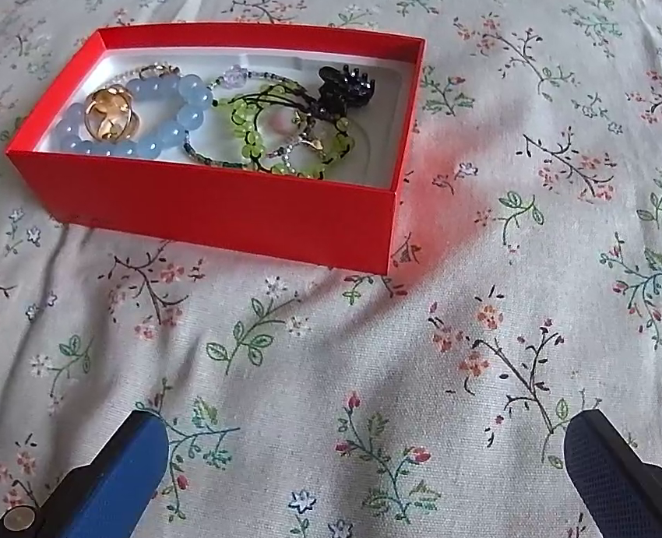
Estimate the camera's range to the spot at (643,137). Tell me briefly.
From the viewpoint of this photo, the spot at (643,137) is 8.9 in away.

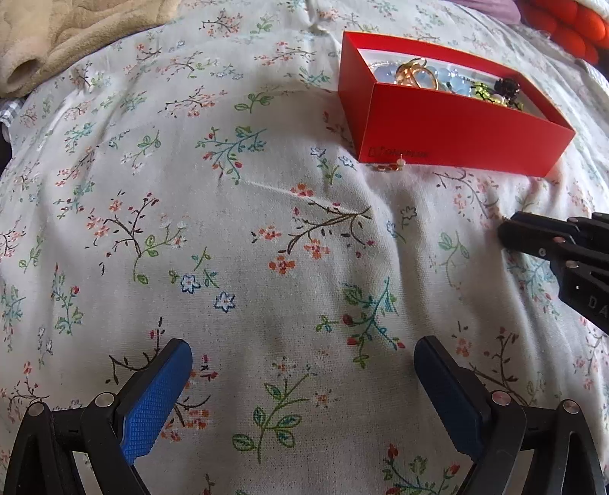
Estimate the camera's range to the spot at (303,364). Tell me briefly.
From the viewpoint of this photo, the spot at (303,364) is 4.3 in away.

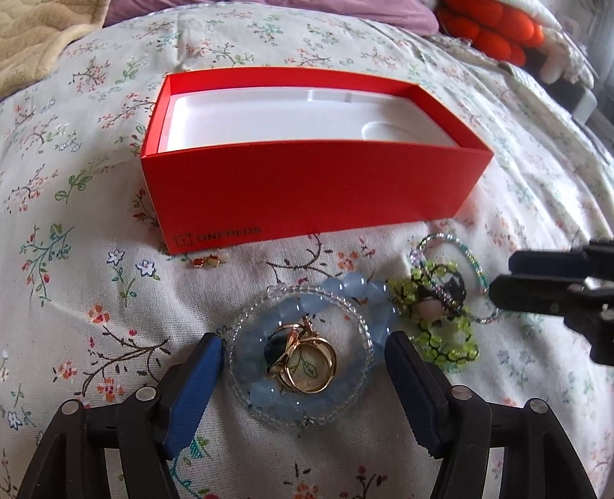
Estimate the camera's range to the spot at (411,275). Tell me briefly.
From the viewpoint of this photo, the spot at (411,275) is 5.6 in away.

